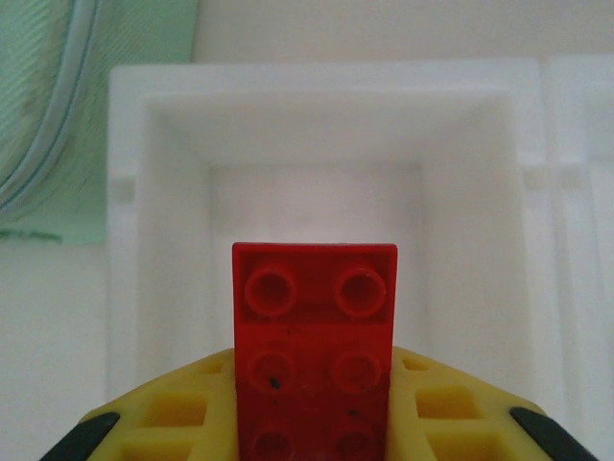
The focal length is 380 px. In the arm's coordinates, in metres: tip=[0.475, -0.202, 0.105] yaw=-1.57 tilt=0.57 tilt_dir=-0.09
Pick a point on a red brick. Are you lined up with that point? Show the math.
Red brick: pixel (315, 327)
Spot straight below the gripper: (313, 370)
Gap right in the image ≈ -0.001 m
Gap up in the image ≈ 0.014 m
Image right, in the arm's axes = (cos(yaw), sin(yaw)) = (cos(-1.57), sin(-1.57)) = (0.001, -1.000)
Image up, in the arm's axes = (-sin(yaw), cos(yaw)) = (1.000, 0.001)
Move = gap right · image right + gap up · image up = -0.001 · (0.001, -1.000) + 0.014 · (1.000, 0.001) = (0.014, 0.001) m
Goal = tip + move = (0.475, -0.202) + (0.014, 0.001) = (0.489, -0.201) m
Distance to move = √(0.014² + 0.001²) = 0.014 m
Lined up (within 0.02 m)? 0.014 < 0.02, so yes
